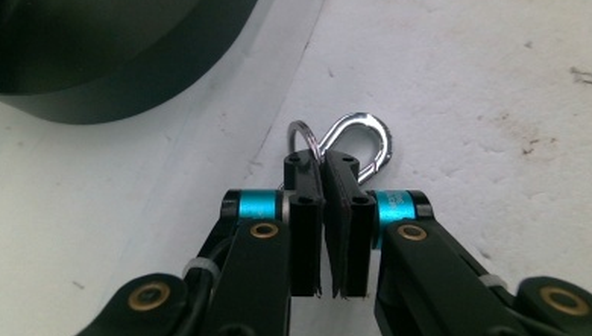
how far away is pixel (x=334, y=174) from pixel (x=450, y=28)
Answer in inches. Use a full sentence. -> A straight line from pixel (x=450, y=28) to pixel (x=334, y=174) would be 3.5 inches long.
If you measured straight from the silver clip seen at (x=360, y=142) to pixel (x=582, y=88) with a ruler, what would you get? Answer in inches. Use a full sentence. -> The 3D distance between the silver clip seen at (x=360, y=142) and pixel (x=582, y=88) comes to 3.1 inches.
Camera-to-silver clip seen at (x=360, y=142) range? Answer in inches. Use a full sentence. -> The distance between the lens and the silver clip seen at (x=360, y=142) is 4.8 inches.
If you stretched a string from pixel (x=99, y=123) straight to pixel (x=333, y=315), how long would it be? Answer in inches. Use a full sentence. -> Pixel (x=333, y=315) lies at a distance from pixel (x=99, y=123) of about 4.8 inches.
Measure the straight-line distance from pixel (x=533, y=236) to pixel (x=355, y=221). Answer in inches. Use a full sentence. -> Taking depth into account, pixel (x=533, y=236) and pixel (x=355, y=221) are 2.9 inches apart.
